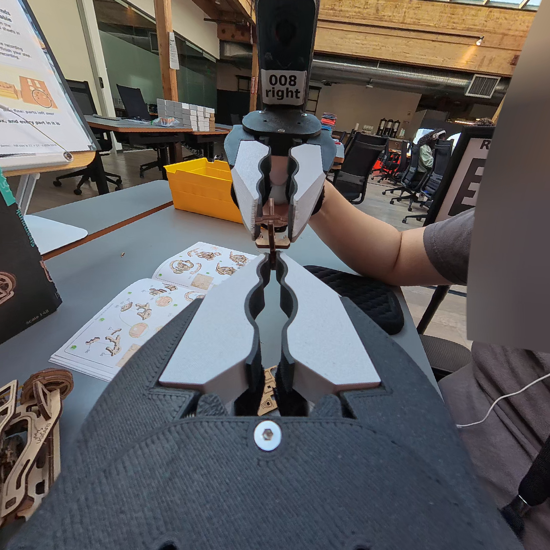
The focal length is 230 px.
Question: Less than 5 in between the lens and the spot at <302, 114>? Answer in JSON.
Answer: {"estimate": false}

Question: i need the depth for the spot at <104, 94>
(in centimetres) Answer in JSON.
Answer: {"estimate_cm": 409}

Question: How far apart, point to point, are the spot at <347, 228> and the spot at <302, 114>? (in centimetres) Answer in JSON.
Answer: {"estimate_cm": 19}

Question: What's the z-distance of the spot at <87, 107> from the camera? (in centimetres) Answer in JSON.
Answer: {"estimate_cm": 263}

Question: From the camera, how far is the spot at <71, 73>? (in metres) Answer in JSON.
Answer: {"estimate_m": 3.60}

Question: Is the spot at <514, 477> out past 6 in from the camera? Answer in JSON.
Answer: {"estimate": true}

